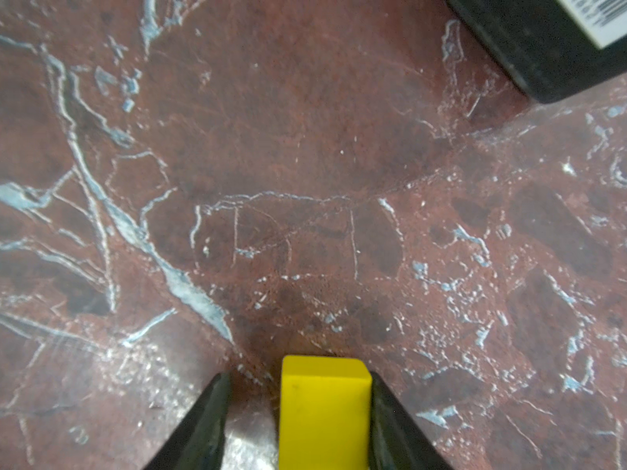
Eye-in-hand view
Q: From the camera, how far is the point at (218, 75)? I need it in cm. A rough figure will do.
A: Depth: 10 centimetres.
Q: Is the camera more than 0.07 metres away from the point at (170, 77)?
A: Yes.
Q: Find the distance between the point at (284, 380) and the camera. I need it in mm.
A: That's 82 millimetres.
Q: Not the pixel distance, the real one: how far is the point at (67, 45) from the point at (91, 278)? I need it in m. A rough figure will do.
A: Somewhere around 0.08 metres.
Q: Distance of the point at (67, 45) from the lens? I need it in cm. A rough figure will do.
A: I'd say 9 centimetres.
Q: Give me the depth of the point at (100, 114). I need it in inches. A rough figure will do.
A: Somewhere near 4 inches.
